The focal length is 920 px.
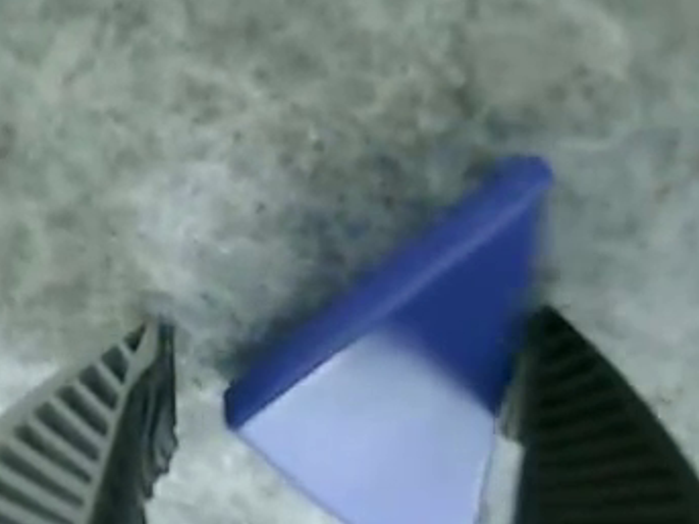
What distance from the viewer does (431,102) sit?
11.8 centimetres

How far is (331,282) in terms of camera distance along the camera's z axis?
0.422ft

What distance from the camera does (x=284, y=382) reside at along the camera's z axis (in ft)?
0.401

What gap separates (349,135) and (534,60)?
2.5 centimetres

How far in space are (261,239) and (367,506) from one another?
4.1 centimetres

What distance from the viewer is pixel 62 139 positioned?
0.364 ft

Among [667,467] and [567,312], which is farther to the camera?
[567,312]

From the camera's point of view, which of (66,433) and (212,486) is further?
(212,486)

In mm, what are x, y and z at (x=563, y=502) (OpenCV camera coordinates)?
(20, 23, 93)

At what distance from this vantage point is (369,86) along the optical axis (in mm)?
115

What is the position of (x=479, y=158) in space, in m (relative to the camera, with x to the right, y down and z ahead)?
(0.017, -0.014, 0.123)

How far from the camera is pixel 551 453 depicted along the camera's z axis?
3.96 inches

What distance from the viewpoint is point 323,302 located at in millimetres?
130

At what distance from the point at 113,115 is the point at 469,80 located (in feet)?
0.146

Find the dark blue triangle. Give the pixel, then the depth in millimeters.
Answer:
[406, 418], 127 millimeters

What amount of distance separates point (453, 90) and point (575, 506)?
5.2 cm

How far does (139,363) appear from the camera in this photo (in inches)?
4.38
